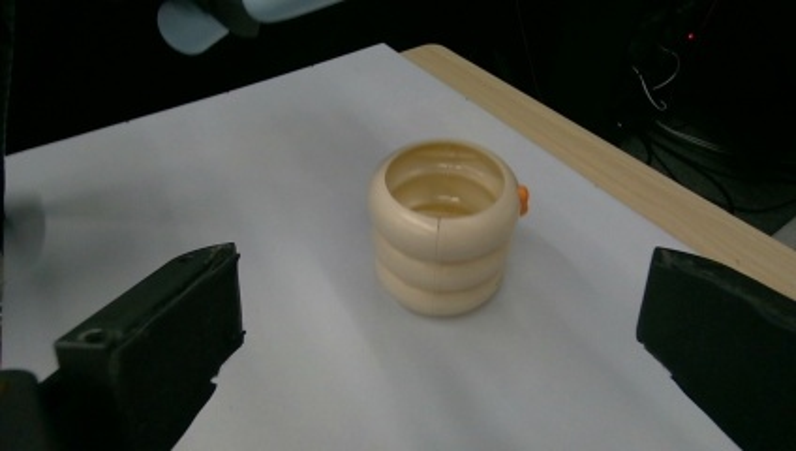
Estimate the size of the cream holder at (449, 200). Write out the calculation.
Real size ~ 12.5 cm
Edge pixels: (447, 141), (447, 314)
Size in the image = 314 - 141 = 173 px
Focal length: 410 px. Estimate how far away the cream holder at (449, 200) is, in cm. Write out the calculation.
Distance from the camera = focal length * real size / size in the image = 410 * 12.5 / 173 = 29.6 cm
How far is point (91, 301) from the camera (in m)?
0.332
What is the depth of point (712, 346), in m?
0.073
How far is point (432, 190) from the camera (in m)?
0.316
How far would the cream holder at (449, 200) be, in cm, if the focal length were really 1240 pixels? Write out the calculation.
Distance from the camera = focal length * real size / size in the image = 1240 * 12.5 / 173 = 89.6 cm
